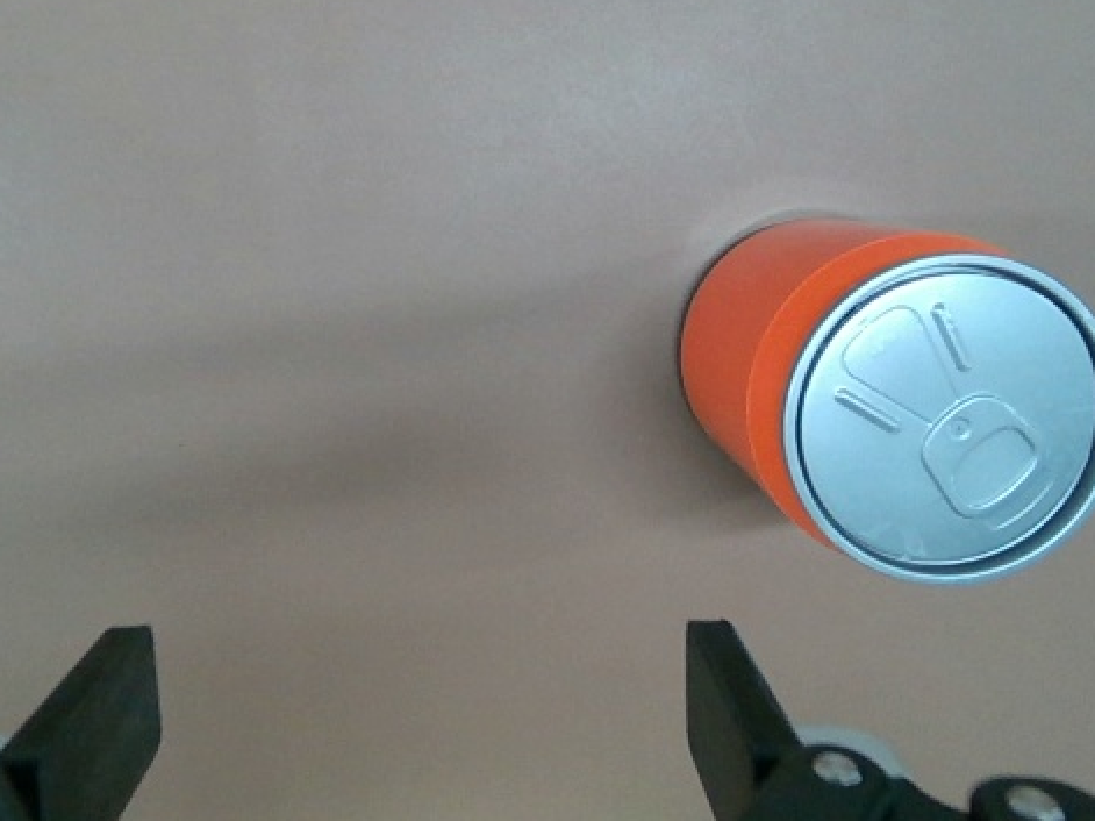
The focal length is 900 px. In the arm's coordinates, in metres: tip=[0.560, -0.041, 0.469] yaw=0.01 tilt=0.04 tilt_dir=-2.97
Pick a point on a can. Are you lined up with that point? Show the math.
Can: pixel (912, 387)
Going straight down, the gripper lands at: (486, 311)
Gap right in the image: about 0.210 m
Gap up in the image: about -0.014 m
Image right, in the arm's axes = (cos(yaw), sin(yaw)) = (cos(0.01), sin(0.01)) = (1.000, 0.010)
Image up, in the arm's axes = (-sin(yaw), cos(yaw)) = (-0.010, 1.000)
Move = gap right * image right + gap up * image up = 0.210 * (1.000, 0.010) + (-0.014) * (-0.010, 1.000) = (0.210, -0.012) m
Target = tip + move = (0.560, -0.041) + (0.210, -0.012) = (0.770, -0.053) m
Distance to move = sqrt(0.210^2 + (-0.012)^2) = 0.210 m
Lined up (within 0.02 m)? 0.210 >= 0.02, so no
